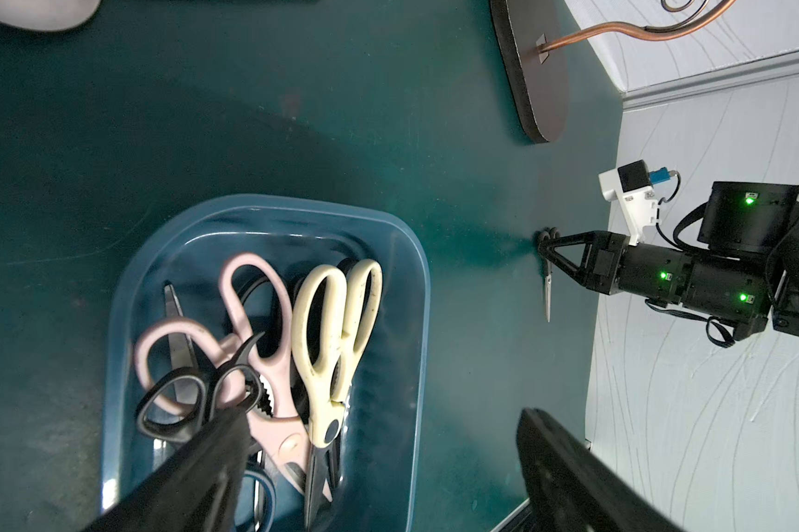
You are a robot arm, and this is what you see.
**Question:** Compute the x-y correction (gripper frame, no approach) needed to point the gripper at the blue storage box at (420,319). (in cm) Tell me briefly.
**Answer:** You'd move 2.3 cm right and 4.3 cm down.

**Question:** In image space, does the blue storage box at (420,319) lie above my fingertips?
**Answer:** Yes.

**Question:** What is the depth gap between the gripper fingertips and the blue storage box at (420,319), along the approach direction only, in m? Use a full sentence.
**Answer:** Counting only the direction the gripper points, the blue storage box at (420,319) is ahead of the jaw tips by 0.104 m.

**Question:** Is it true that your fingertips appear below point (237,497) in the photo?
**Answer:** No.

